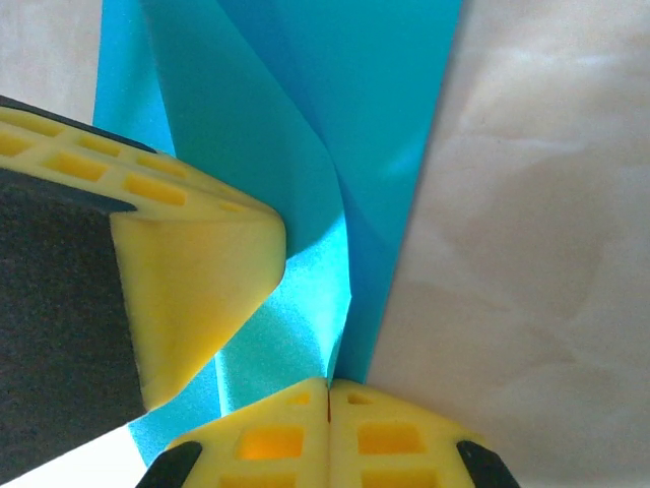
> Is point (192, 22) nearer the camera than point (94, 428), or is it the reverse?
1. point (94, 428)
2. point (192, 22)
1. point (94, 428)
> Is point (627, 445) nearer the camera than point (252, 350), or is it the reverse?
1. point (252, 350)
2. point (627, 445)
2. point (627, 445)
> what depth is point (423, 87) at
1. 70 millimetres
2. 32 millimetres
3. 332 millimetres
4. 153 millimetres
1. 70 millimetres
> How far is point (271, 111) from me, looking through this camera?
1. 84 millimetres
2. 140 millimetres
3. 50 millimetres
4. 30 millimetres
1. 84 millimetres
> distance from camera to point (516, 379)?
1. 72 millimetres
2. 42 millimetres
1. 72 millimetres
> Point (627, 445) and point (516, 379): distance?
19 millimetres.
